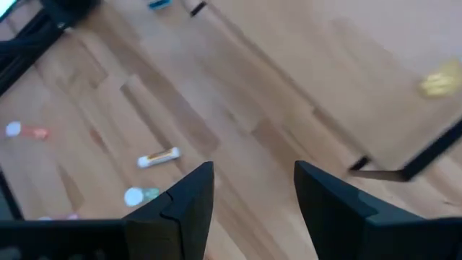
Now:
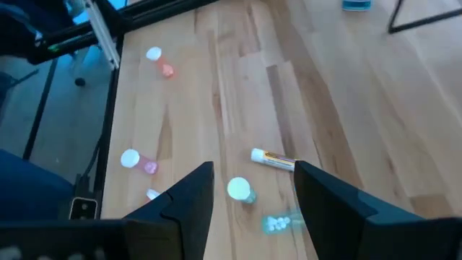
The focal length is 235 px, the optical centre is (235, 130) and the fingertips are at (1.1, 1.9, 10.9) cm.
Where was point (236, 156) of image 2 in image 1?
[132, 170]
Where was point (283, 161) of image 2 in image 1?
[164, 155]
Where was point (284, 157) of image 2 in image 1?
[164, 152]
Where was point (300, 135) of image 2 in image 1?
[168, 129]
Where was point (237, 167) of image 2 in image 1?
[137, 178]
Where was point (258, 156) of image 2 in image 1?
[144, 162]
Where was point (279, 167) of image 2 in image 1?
[163, 161]
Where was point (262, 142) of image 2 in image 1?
[145, 149]
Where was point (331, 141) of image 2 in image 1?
[189, 121]
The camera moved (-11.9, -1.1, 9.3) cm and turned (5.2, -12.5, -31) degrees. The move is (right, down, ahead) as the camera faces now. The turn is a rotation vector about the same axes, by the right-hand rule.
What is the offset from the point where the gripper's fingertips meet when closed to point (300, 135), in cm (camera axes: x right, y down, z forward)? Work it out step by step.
Same point in image 1: (168, 129)
Lens distortion: small
With the camera's turn undone = (168, 129) rotated by (-5.2, 12.5, 31) degrees = (223, 129)
Parallax in x = 223 - 300 = -77 px
Pixels from centre = 223 - 235 = -12 px
Depth = (focal length · move right - pixels from centre · move ahead) / parallax = (235 · (-11.9) - (-12) · 9.3) / (-77) = (-2796.5 - (-111.6)) / (-77) = -2684.9 / (-77) = 34.9 cm
Right of the camera = (x - centre x) · depth / focal length = (300 - 235) · 34.9 / 235 = 9.7 cm
Down from the camera = (y - centre y) · depth / focal length = (135 - 130) · 34.9 / 235 = 0.7 cm
Offset = (right, down, depth) - fingertips = (9.7, 0.7, 34.9) - (1.1, 1.9, 10.9) = (8.6, -1.2, 24.0) cm
Between the fingers? no
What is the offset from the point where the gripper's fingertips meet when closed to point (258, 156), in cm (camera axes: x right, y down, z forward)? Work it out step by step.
Same point in image 1: (144, 162)
Lens distortion: small
With the camera's turn undone = (144, 162) rotated by (-5.2, 12.5, 31) degrees = (188, 145)
Parallax in x = 188 - 258 = -70 px
Pixels from centre = 188 - 235 = -47 px
Depth = (focal length · move right - pixels from centre · move ahead) / parallax = (235 · (-11.9) - (-47) · 9.3) / (-70) = (-2796.5 - (-437.1)) / (-70) = -2359.4 / (-70) = 33.7 cm
Right of the camera = (x - centre x) · depth / focal length = (258 - 235) · 33.7 / 235 = 3.3 cm
Down from the camera = (y - centre y) · depth / focal length = (156 - 130) · 33.7 / 235 = 3.7 cm
Offset = (right, down, depth) - fingertips = (3.3, 3.7, 33.7) - (1.1, 1.9, 10.9) = (2.2, 1.8, 22.8) cm
Between the fingers? no
